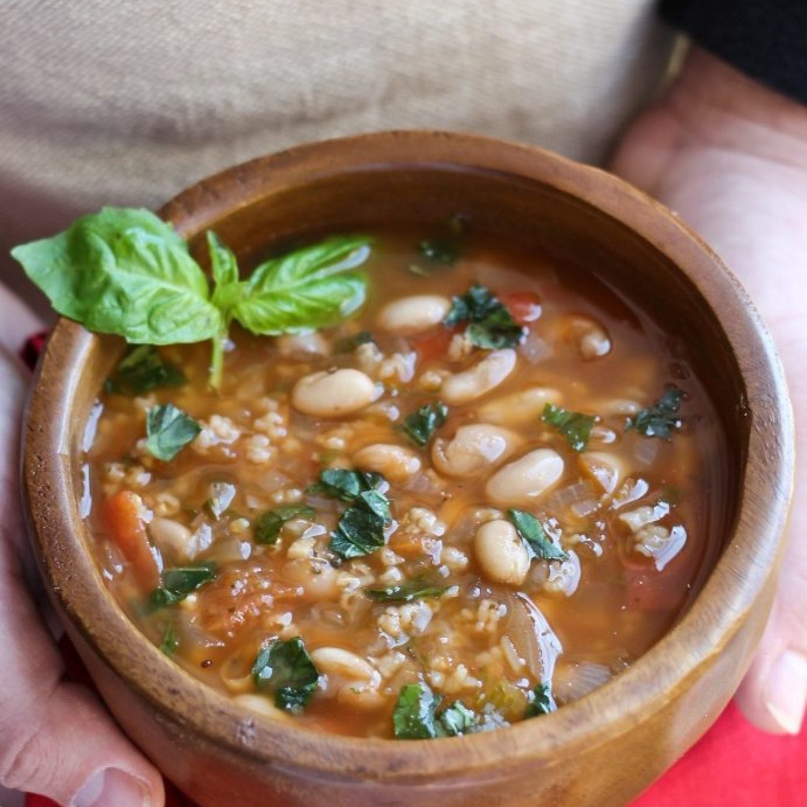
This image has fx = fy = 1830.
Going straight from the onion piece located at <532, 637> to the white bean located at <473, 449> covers 4.3 cm.
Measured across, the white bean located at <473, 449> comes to 0.9 cm.
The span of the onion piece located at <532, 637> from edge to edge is 0.8 cm.
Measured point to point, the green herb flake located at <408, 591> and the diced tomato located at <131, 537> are 5.6 cm apart.
